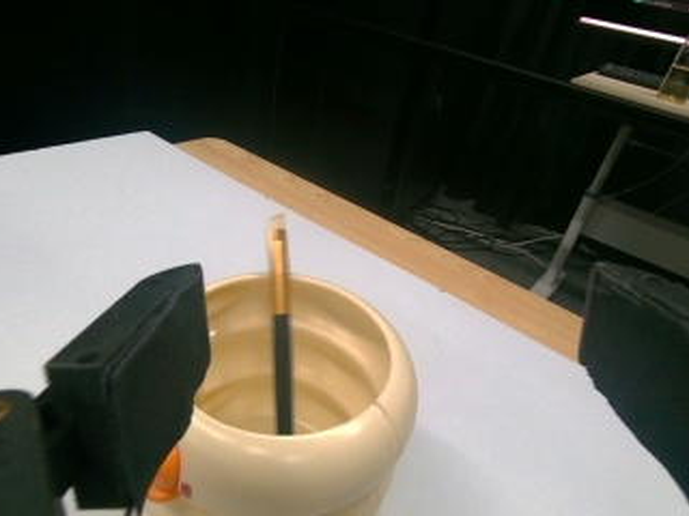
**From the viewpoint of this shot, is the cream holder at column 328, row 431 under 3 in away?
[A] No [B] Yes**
A

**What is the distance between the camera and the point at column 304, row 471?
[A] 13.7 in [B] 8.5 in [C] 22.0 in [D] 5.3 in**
D

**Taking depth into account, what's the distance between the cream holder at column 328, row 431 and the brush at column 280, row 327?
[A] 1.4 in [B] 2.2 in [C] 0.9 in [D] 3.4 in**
B

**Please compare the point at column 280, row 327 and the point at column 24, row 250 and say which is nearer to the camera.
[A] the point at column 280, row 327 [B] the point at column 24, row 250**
A

